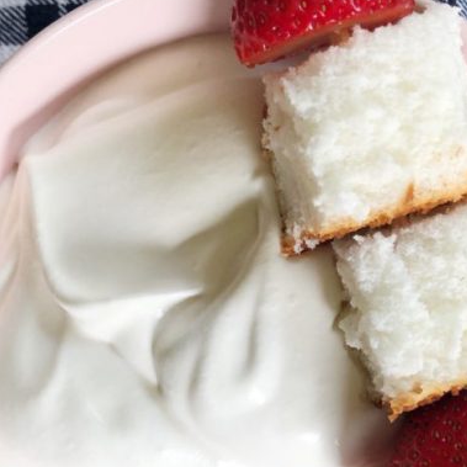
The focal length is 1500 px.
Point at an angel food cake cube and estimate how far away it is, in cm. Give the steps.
Location: (377, 129)
Opposite edges: (279, 201), (466, 68)
Size in the image = √((466 − 279)² + (201 − 68)²) = 229 px
Real size ≈ 4.0 cm
Depth = focal length × real size / size in the image = 1500 × 4.0 / 229 = 26.2 cm
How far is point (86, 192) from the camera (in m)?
0.272
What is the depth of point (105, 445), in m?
0.267
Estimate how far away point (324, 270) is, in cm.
27.2
